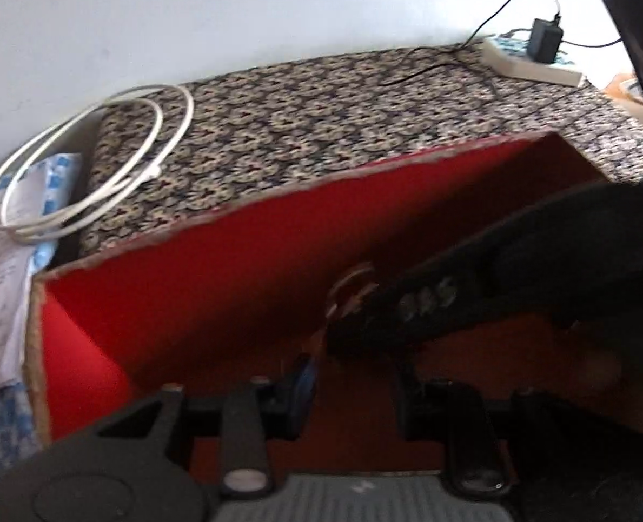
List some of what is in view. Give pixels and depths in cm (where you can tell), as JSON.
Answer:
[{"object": "coiled white cable", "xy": [99, 166]}, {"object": "open red-lined cardboard box", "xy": [224, 263], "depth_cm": 17.8}, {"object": "black adapter", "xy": [545, 39], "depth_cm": 43.8}, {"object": "white power strip", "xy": [532, 63], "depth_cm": 47.5}]

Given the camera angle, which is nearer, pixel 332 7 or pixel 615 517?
pixel 615 517

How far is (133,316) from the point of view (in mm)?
175

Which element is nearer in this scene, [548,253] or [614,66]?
[548,253]

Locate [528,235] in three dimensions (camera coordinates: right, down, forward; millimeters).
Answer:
(50, -6, 89)

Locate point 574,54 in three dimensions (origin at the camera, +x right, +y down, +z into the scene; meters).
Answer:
(0.479, -0.409, 0.591)

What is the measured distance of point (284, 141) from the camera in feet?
1.283

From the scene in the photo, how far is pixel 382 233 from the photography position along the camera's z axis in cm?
20.9

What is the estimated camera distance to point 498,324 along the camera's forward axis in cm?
25.6

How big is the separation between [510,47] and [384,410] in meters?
0.561

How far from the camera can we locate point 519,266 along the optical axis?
0.091m

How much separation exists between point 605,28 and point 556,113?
434 mm

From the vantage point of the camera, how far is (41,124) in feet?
1.424

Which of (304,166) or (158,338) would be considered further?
(304,166)

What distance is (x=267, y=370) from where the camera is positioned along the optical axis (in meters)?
0.236

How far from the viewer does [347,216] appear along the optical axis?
0.619 feet

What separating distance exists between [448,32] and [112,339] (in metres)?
0.619

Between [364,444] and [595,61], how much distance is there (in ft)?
2.813
